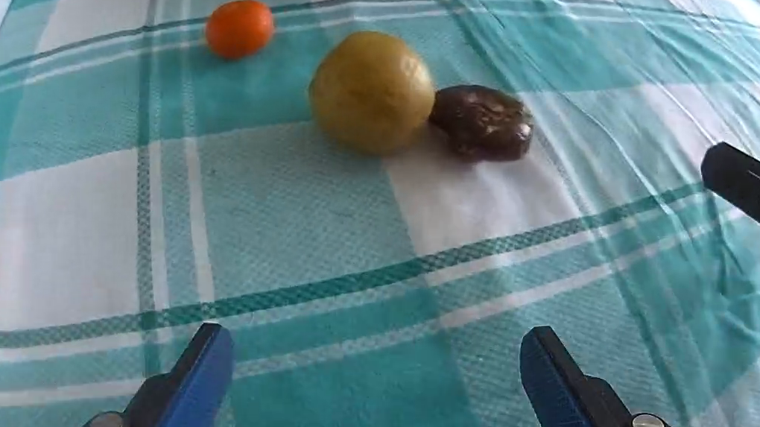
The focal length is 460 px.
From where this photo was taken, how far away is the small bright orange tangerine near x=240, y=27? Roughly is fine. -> 20 centimetres
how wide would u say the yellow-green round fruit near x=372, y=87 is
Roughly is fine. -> 4 centimetres
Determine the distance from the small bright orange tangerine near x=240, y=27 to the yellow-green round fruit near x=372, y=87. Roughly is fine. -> 9 centimetres
